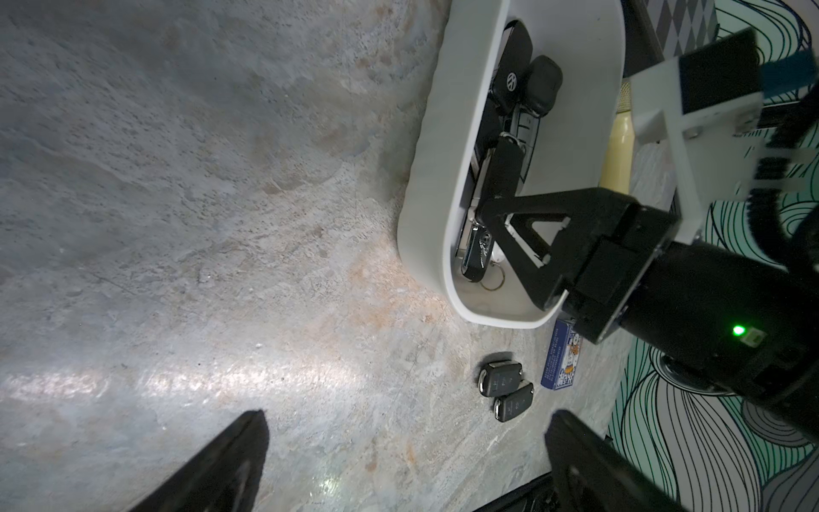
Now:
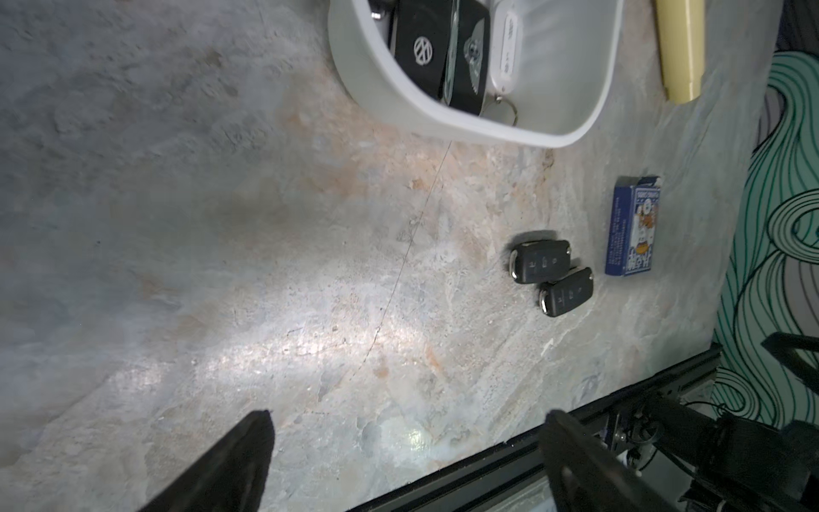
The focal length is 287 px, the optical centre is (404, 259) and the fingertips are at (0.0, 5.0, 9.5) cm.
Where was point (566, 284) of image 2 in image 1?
[515, 397]
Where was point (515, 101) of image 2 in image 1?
[504, 268]
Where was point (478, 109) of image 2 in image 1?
[482, 276]
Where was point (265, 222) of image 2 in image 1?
[319, 347]
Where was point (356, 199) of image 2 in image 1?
[385, 330]
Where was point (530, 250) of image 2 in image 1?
[495, 371]
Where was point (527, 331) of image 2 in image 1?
[480, 430]
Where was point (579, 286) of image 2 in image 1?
[523, 398]
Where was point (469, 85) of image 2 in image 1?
[479, 263]
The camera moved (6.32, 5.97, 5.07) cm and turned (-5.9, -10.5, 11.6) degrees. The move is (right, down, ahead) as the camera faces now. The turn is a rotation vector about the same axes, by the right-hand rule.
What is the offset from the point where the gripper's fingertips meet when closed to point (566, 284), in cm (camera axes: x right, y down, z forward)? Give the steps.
Same point in image 1: (515, 397)
Lens distortion: small, but non-square pixels can throw off triangulation
Depth by eye: about 26.4 cm
Right of the camera = (x - centre x) * depth / focal length = (566 - 404) * 26.4 / 287 = 14.9 cm
Down from the camera = (y - centre y) * depth / focal length = (284 - 259) * 26.4 / 287 = 2.3 cm
From the fingertips = (right, down, depth) - fingertips = (14.9, 2.3, 26.4) - (0.0, 5.0, 9.5) = (14.9, -2.7, 16.9) cm
Is that point where the fingertips would close? no
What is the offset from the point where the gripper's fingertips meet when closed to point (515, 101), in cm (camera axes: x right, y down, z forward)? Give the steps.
Same point in image 1: (504, 268)
Lens distortion: small, but non-square pixels can throw off triangulation
Depth by eye: about 20.1 cm
Right of the camera: about 7.8 cm
Down from the camera: about -10.4 cm
From the fingertips = (right, down, depth) - fingertips = (7.8, -10.4, 20.1) - (0.0, 5.0, 9.5) = (7.8, -15.4, 10.6) cm
Is that point where the fingertips would close? no
